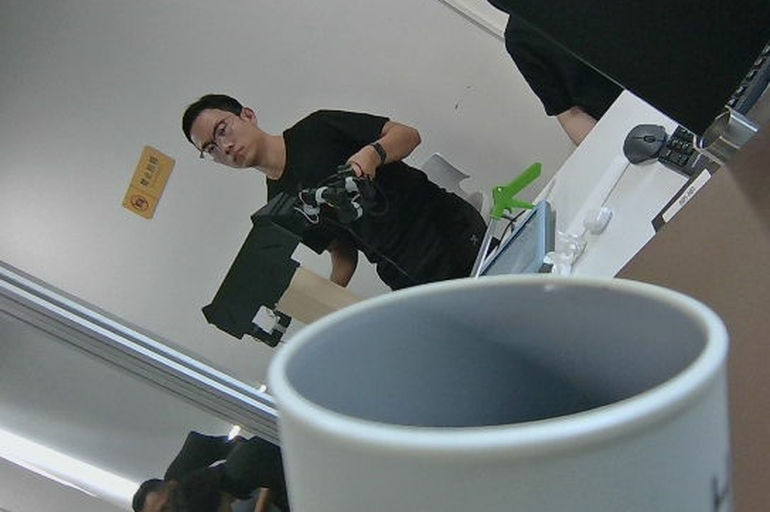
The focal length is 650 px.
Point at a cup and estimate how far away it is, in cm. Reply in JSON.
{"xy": [498, 406], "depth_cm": 16.3}
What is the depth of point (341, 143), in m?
1.959
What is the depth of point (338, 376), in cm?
14.1
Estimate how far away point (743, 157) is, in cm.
67.3
